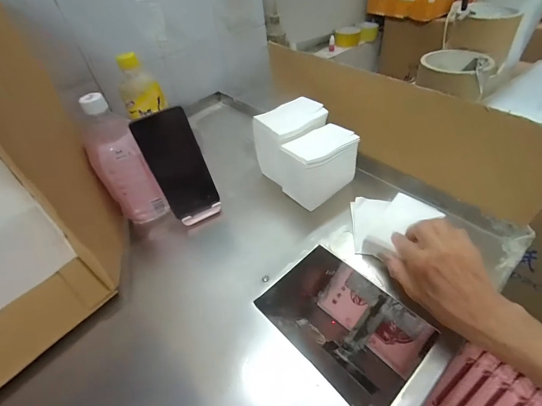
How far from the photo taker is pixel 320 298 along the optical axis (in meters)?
0.510

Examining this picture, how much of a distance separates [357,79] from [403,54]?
804 millimetres

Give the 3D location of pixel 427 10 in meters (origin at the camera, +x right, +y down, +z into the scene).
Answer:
(0.493, -0.607, 0.917)

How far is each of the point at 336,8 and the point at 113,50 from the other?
73.7 centimetres

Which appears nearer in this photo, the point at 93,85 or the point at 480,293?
the point at 480,293

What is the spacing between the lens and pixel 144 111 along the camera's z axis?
0.475 metres

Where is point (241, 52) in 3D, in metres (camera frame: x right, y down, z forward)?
(-0.079, -0.398, 0.768)

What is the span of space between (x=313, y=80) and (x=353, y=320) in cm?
40.8

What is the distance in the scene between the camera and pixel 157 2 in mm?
578

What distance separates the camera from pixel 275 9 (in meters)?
0.912

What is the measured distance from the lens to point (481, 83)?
16.56 inches

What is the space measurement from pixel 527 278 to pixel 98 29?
0.898 metres

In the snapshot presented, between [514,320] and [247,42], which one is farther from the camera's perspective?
[247,42]

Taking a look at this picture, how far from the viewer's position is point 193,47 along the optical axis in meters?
0.680

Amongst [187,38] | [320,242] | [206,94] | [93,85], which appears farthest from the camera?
[206,94]

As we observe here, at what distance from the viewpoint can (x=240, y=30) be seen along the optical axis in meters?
0.742

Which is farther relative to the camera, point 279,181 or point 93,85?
point 93,85

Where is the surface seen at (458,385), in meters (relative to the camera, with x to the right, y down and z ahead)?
(0.216, 0.210, 0.334)

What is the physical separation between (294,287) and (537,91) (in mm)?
532

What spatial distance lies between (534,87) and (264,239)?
1.762ft

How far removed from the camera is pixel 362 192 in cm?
49.1

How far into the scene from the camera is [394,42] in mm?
1070

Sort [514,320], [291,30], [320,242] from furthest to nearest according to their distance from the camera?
[291,30], [320,242], [514,320]
